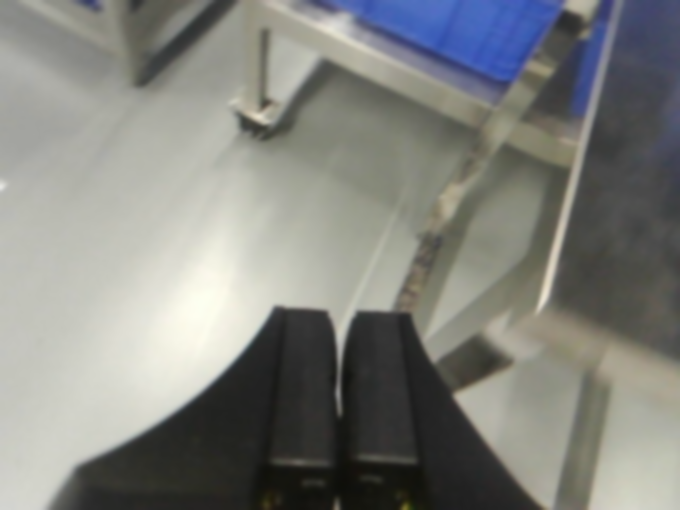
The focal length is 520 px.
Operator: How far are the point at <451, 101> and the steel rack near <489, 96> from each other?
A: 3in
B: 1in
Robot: A
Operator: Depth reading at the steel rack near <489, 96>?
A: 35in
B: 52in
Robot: A
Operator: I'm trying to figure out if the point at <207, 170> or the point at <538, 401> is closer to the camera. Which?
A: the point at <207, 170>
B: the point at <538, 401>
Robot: B
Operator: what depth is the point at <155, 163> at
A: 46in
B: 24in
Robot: A
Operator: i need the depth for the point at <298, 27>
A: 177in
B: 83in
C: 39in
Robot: C
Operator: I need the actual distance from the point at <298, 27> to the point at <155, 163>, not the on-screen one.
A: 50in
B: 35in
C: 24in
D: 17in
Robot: D
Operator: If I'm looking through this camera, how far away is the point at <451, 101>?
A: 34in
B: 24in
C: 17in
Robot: A
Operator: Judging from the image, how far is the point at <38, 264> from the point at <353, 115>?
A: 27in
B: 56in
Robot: A
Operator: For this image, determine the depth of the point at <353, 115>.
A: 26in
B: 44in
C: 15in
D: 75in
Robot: B
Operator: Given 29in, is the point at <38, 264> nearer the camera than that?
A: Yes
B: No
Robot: B
